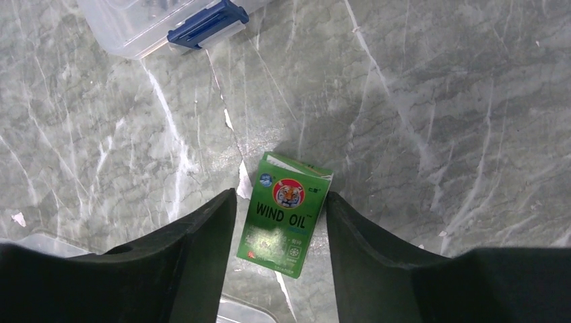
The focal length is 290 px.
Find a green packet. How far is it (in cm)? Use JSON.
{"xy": [292, 184], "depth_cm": 13.5}
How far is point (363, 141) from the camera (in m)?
0.143
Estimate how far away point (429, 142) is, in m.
0.136
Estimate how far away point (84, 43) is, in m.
0.165
